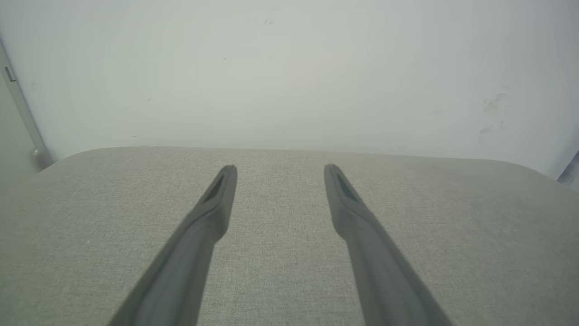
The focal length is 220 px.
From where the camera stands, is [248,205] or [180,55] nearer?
[248,205]

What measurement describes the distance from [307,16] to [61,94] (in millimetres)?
692

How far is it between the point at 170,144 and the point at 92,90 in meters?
0.238

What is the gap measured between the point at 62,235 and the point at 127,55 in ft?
1.597

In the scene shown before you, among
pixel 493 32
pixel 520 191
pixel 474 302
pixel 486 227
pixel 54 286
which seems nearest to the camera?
pixel 54 286

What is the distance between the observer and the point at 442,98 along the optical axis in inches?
26.47

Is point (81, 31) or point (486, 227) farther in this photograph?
point (81, 31)

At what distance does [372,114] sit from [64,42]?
2.754ft

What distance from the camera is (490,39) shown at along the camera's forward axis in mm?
605

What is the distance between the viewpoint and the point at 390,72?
62.2cm

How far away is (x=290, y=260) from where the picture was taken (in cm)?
23.4

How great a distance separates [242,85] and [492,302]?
24.20 inches

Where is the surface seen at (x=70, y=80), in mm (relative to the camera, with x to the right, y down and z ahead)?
(-578, -196, 562)

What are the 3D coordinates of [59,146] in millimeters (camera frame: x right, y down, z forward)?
(-709, -24, 656)

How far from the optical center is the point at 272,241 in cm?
25.3

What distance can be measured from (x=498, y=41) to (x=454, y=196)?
1.865ft

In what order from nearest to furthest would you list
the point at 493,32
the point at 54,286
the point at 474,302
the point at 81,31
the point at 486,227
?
1. the point at 54,286
2. the point at 474,302
3. the point at 486,227
4. the point at 81,31
5. the point at 493,32

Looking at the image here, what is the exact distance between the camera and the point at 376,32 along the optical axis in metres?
0.571

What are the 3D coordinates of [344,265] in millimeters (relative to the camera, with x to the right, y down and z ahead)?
(60, 117, 234)

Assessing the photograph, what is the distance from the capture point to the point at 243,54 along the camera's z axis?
567 mm

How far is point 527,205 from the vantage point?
358 mm

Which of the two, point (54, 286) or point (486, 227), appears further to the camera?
point (486, 227)

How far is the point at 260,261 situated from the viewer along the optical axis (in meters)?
0.231
